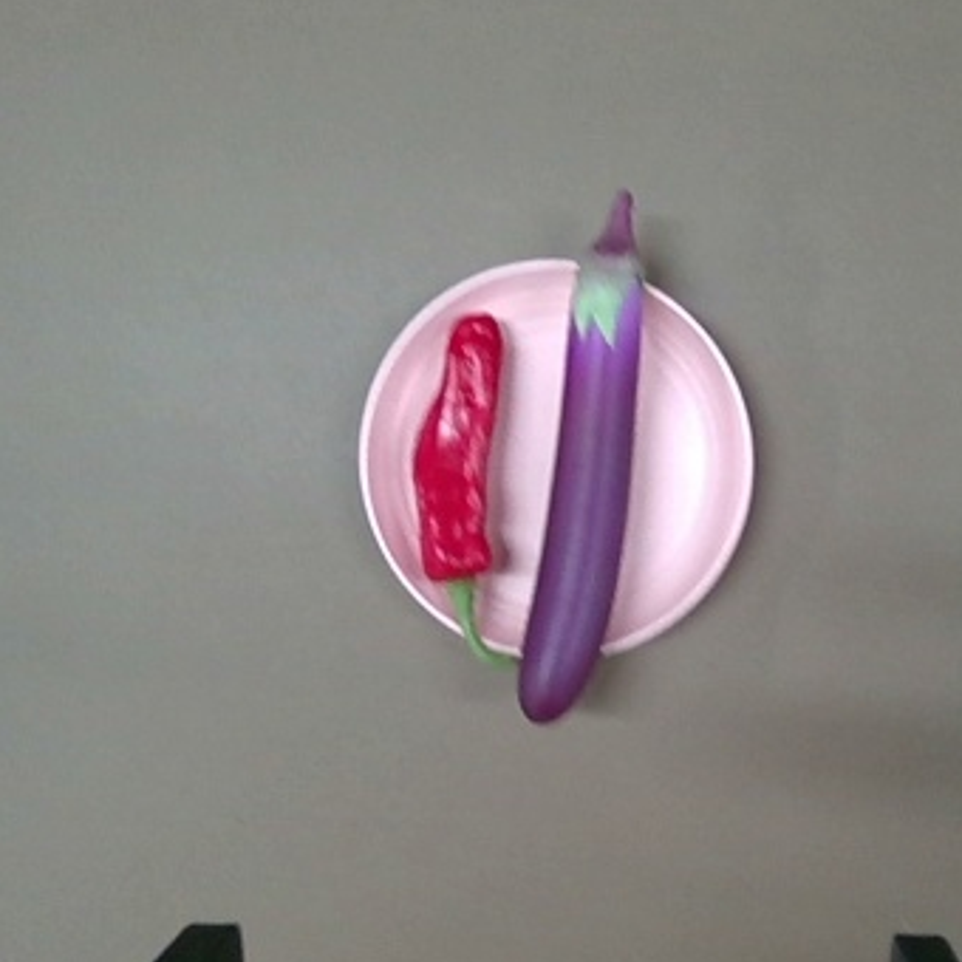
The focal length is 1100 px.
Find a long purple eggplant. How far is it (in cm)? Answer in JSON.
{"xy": [592, 459], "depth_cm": 51.7}
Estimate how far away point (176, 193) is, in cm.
58.2
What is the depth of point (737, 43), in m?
0.549
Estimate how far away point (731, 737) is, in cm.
58.1
